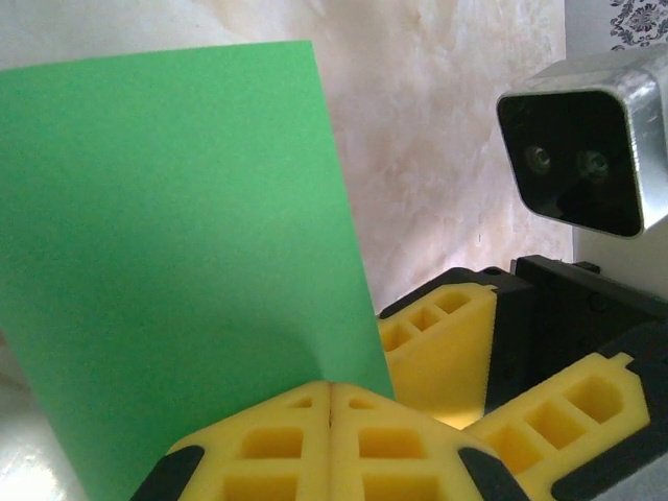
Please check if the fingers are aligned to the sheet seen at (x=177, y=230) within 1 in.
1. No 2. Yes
1
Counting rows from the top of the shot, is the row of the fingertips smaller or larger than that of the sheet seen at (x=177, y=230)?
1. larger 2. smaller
1
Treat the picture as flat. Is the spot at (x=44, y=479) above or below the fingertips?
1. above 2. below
2
